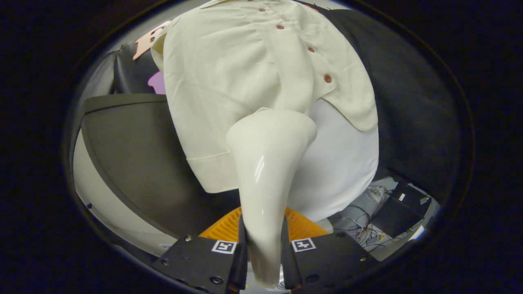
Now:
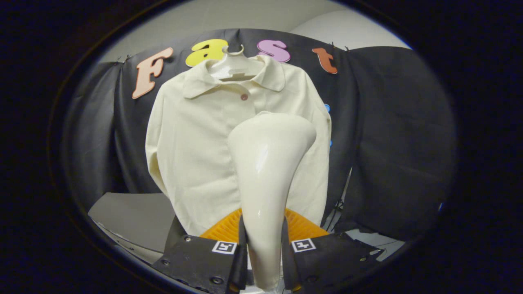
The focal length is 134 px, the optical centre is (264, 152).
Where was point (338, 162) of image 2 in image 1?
hidden
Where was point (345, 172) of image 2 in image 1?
hidden
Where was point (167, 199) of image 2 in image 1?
[164, 108]
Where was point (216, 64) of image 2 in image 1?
out of view
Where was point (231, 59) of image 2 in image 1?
out of view
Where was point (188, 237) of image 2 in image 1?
on the gripper
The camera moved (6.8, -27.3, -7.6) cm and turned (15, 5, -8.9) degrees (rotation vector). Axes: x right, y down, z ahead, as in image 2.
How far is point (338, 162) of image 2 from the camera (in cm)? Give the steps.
In image 1: hidden, so can't triangulate
Depth: about 74.6 cm
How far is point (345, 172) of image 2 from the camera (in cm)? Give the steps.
In image 1: hidden, so can't triangulate
Depth: about 79.5 cm
